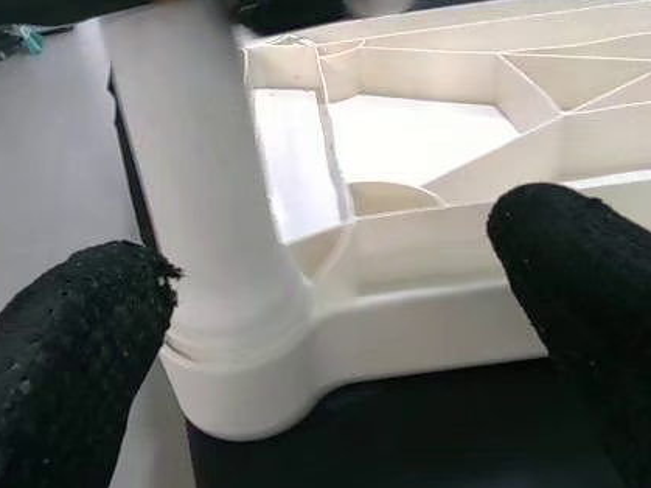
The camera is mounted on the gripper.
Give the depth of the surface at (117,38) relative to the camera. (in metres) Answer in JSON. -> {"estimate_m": 0.159}
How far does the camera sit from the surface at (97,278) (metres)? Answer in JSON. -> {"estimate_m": 0.082}
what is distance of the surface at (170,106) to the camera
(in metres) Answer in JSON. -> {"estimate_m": 0.168}
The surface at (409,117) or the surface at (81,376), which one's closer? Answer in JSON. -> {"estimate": "surface at (81,376)"}
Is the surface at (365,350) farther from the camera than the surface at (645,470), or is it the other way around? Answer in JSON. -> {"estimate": "surface at (365,350)"}
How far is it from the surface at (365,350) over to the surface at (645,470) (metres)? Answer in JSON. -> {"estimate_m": 0.152}
